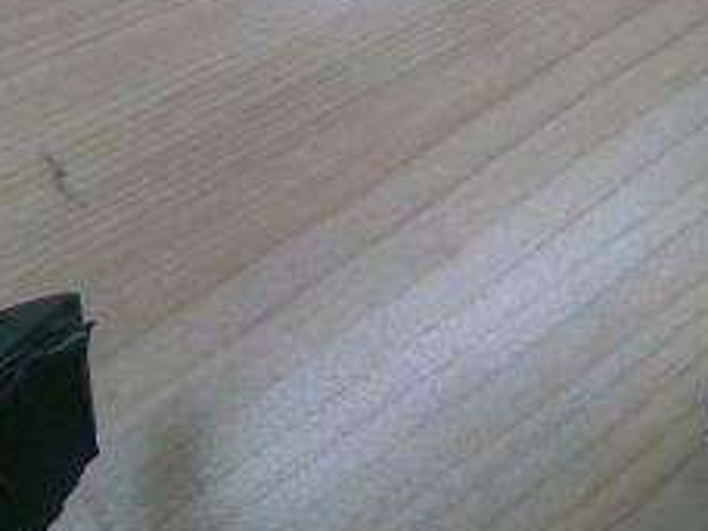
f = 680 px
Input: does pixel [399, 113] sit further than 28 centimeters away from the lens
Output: No.
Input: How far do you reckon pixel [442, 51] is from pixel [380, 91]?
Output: 1.8 centimeters.
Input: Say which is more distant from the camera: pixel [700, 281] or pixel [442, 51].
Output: Pixel [442, 51].
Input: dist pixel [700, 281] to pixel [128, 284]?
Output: 10.8 centimeters.
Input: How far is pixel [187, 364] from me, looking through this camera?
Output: 12.2 centimeters.
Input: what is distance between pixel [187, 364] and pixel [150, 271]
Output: 2.1 centimeters.
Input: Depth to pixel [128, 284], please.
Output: 12.9 centimeters.
